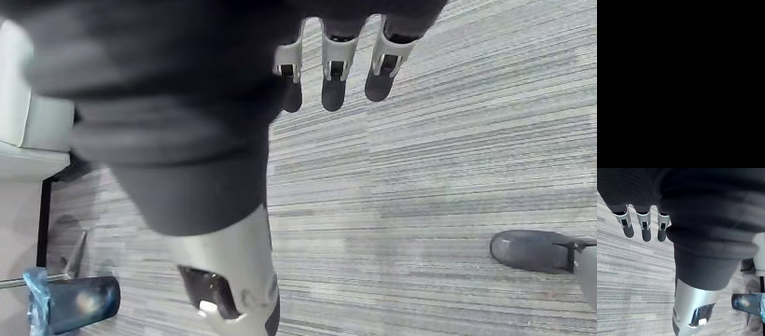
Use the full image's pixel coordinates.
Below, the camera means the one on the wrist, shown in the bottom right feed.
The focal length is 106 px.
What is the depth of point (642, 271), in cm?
62.1
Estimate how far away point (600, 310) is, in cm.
49.6
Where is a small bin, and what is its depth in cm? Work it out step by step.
Pixel: (750, 303)
Endpoints: (750, 313), (760, 292)
Apparent size = sqrt((760 - 750)^2 + (313 - 292)^2) = 23 px
Real size: about 23.7 cm
Distance = focal length * real size / apparent size = 106 * 23.7 / 23 = 109.2 cm
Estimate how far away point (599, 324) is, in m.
0.488
